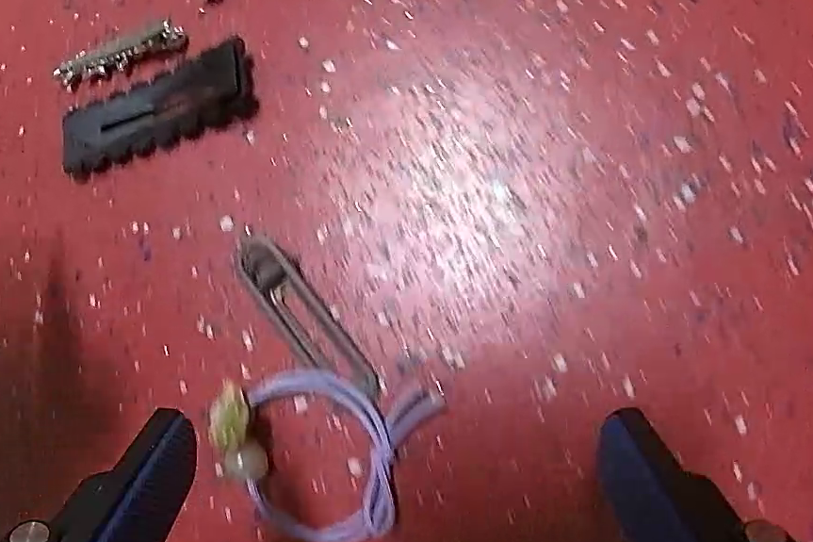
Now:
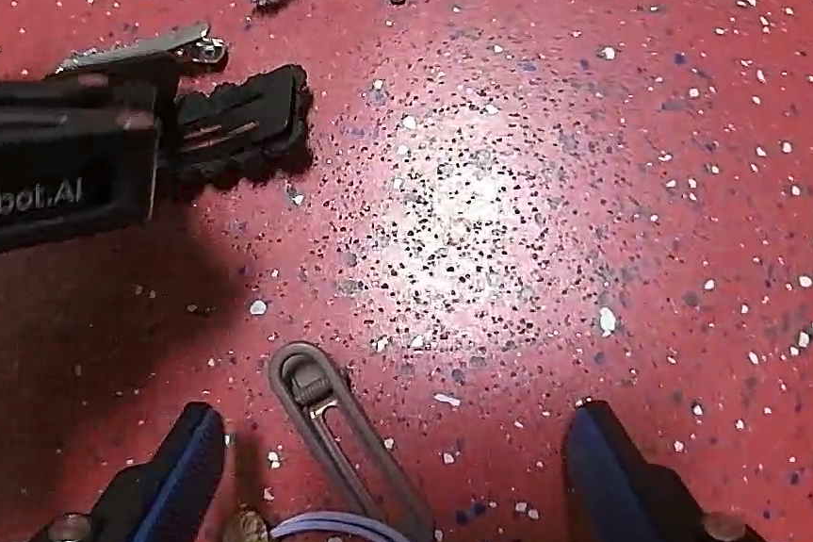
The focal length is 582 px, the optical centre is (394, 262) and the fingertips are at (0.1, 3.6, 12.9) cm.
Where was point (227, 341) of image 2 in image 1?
[204, 253]
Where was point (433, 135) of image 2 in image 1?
[348, 71]
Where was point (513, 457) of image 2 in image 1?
[439, 314]
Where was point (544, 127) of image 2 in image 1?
[436, 54]
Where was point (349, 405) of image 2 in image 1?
[300, 285]
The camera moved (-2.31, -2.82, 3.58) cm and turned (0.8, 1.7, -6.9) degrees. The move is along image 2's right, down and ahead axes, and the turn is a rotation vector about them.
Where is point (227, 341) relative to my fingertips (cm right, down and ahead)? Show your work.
Match in image 1: (204, 253)
Lens distortion: small
Corrected for the turn = (204, 253) rotated by (-0.8, -1.7, 6.9) degrees = (187, 237)
Disparity in y = 237 - 341 = -104 px
Pixels from centre = 237 - 262 = -25 px
Depth = (focal length × move down - pixels from centre × move ahead) / disparity = (582 × (-2.82) - (-25) × 3.58) / (-104) = (-1641.24 - (-89.5)) / (-104) = -1551.74 / (-104) = 14.9 cm
Right of the camera = (x - centre x) × depth / focal length = (227 - 394) × 14.9 / 582 = -4.3 cm
Down from the camera = (y - centre y) × depth / focal length = (341 - 262) × 14.9 / 582 = 2.0 cm
Offset = (right, down, depth) - fingertips = (-4.3, 2.0, 14.9) - (0.1, 3.6, 12.9) = (-4.4, -1.6, 2.0) cm
Between the fingers? no
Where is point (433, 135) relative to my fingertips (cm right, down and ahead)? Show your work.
Match in image 1: (348, 71)
Lens distortion: small
Corrected for the turn = (348, 71) rotated by (-0.8, -1.7, 6.9) degrees = (354, 74)
Disparity in x = 354 - 433 = -79 px
Pixels from centre = 354 - 394 = -40 px
Depth = (focal length × move right - pixels from centre × move ahead) / disparity = (582 × (-2.31) - (-40) × 3.58) / (-79) = (-1344.42 - (-143.2)) / (-79) = -1201.22 / (-79) = 15.2 cm
Right of the camera = (x - centre x) × depth / focal length = (433 - 394) × 15.2 / 582 = 1.0 cm
Down from the camera = (y - centre y) × depth / focal length = (135 - 262) × 15.2 / 582 = -3.3 cm
Offset = (right, down, depth) - fingertips = (1.0, -3.3, 15.2) - (0.1, 3.6, 12.9) = (0.9, -6.9, 2.3) cm
Between the fingers? no
